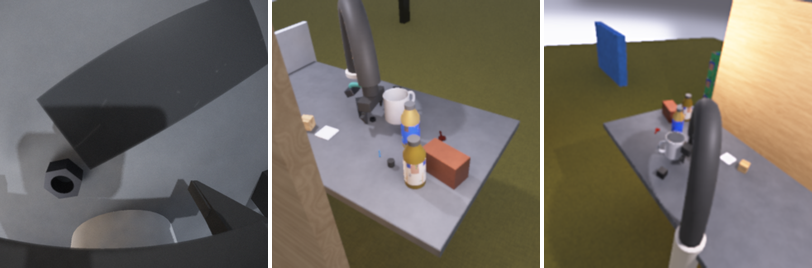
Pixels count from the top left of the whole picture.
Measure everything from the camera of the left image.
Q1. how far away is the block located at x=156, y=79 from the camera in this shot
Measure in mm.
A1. ~47 millimetres

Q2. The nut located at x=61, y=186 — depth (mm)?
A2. ~94 millimetres

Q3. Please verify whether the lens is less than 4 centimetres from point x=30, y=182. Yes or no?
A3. no

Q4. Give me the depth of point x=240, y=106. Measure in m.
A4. ~0.099 metres

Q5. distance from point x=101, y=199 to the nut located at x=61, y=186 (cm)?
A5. ~2.8 centimetres

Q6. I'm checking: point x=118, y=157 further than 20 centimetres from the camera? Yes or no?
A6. no

